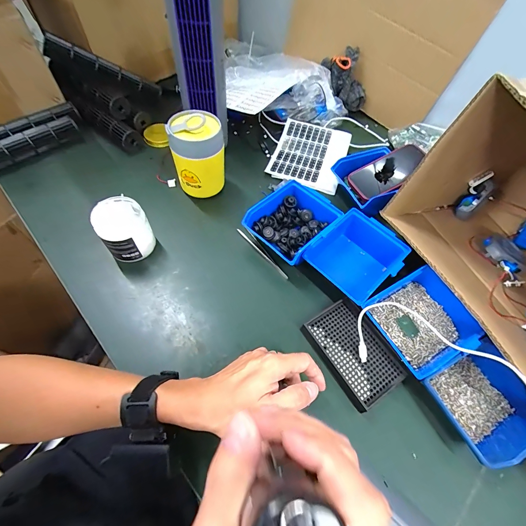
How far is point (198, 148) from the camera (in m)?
0.464
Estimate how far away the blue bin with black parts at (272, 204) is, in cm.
48.1
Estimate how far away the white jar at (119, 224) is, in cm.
44.5
